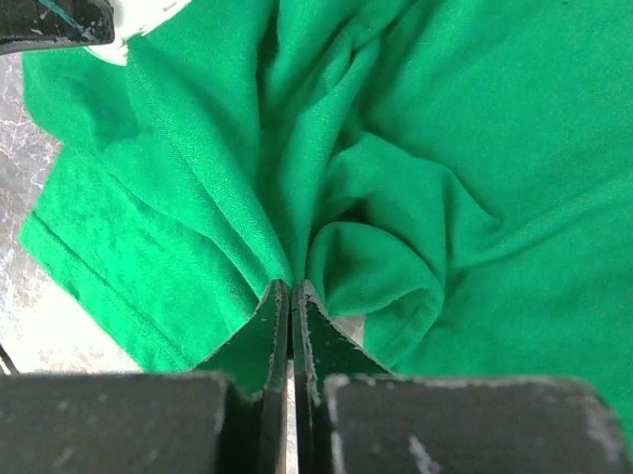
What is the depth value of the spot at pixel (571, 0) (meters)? 0.162 m.
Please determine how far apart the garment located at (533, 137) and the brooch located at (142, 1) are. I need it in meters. 0.140 m.
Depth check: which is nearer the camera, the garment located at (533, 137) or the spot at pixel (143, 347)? The garment located at (533, 137).
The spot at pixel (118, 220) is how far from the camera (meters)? 0.241 m.
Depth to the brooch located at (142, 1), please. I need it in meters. 0.147 m.
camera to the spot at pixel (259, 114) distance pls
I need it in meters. 0.165 m.
